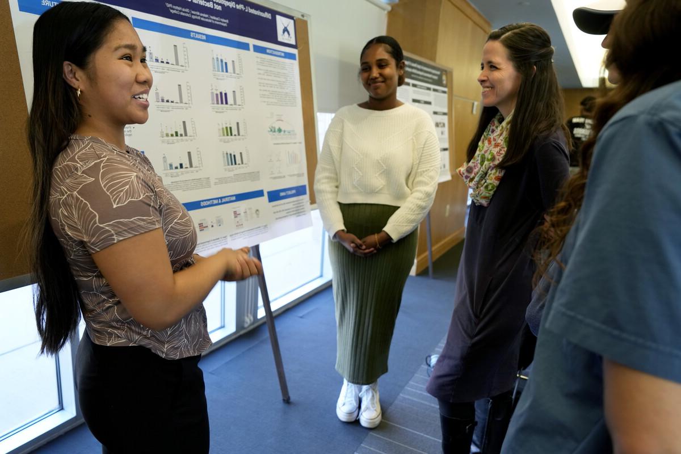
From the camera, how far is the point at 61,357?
186cm

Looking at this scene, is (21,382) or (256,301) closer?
(21,382)

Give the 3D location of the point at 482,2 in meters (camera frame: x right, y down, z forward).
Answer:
(1.47, -2.33, 4.23)

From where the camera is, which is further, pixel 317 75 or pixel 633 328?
pixel 317 75

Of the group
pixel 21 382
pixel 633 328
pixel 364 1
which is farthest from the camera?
pixel 364 1

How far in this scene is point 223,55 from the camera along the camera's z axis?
1.52m

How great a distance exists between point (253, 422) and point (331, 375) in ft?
1.73

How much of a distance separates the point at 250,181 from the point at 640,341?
148 centimetres

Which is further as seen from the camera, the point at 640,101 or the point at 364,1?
the point at 364,1

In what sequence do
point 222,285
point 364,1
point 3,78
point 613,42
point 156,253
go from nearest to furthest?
point 613,42 < point 156,253 < point 3,78 < point 222,285 < point 364,1

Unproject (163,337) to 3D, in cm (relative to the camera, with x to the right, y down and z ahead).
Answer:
(-39, 24, 90)

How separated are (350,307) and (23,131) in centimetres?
133

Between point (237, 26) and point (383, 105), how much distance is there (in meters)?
0.68

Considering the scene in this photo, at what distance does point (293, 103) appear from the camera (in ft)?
6.09

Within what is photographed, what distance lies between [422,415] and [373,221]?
98cm

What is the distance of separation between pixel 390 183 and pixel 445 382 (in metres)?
0.82

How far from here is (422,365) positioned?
240 centimetres

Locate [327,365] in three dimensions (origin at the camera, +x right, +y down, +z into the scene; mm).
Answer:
(-74, 808, 2379)

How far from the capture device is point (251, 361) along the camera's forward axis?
240 centimetres

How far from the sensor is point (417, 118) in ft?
5.90

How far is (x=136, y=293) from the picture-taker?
29.9 inches

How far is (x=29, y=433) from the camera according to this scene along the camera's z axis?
1.73 meters

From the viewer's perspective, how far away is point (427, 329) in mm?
2834
